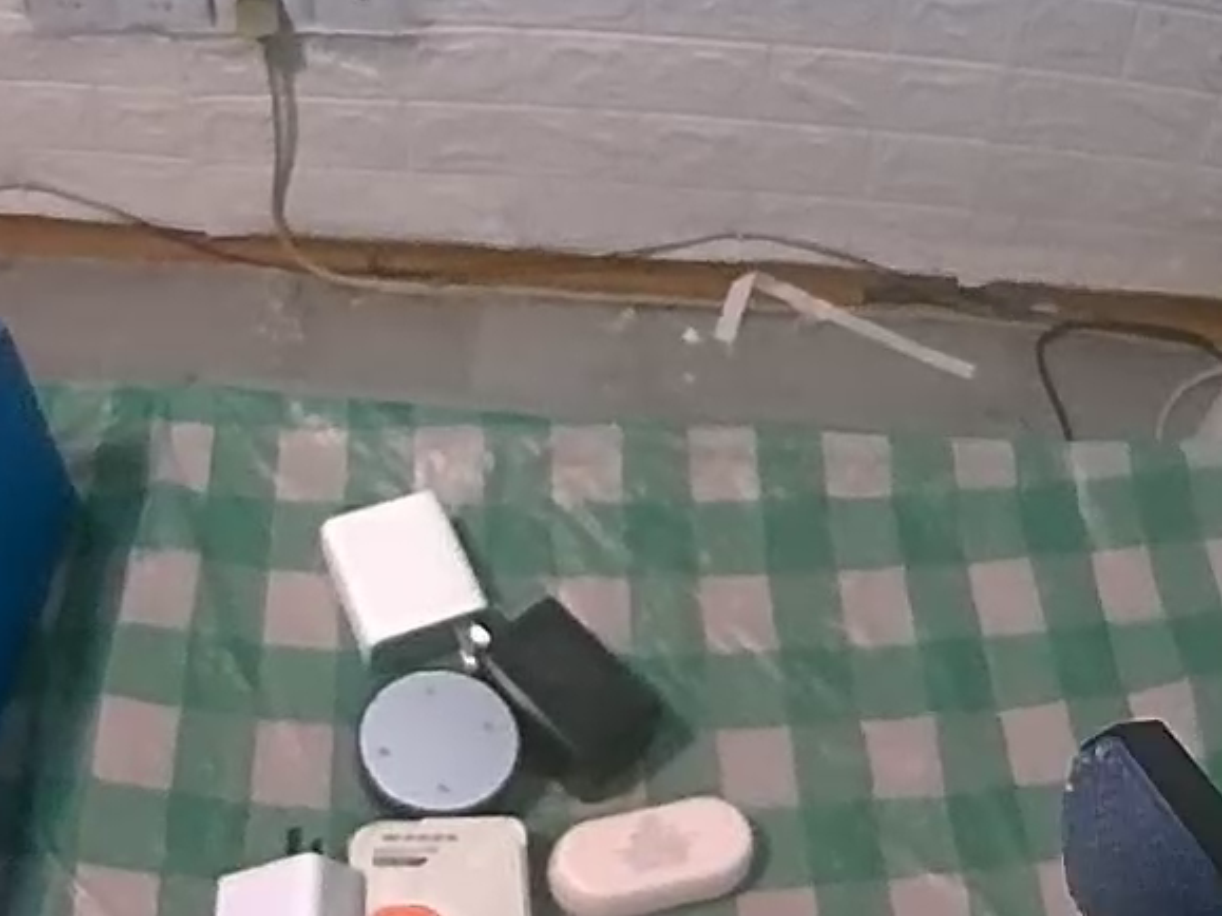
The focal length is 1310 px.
The spot occupied by the grey round disc at (429, 739) is where the white charger at (395, 579) needs to end up; what move in the camera's left/right, up/down and forward/back directions gets it there? Report lengths in inches.
Right by 0.6 inches, down by 2.0 inches and back by 1.8 inches

With respect to the image's vertical axis, is the green checked cloth at (891, 689) displaced down or up from the pinkish oval case at (651, 860)?
Up

hey, in this photo is the green checked cloth at (891, 689) on the left or right side of the grey round disc at (429, 739)?
Right

Judging by the photo, is the grey round disc at (429, 739) more to the left or more to the right than the pinkish oval case at (651, 860)?
Left

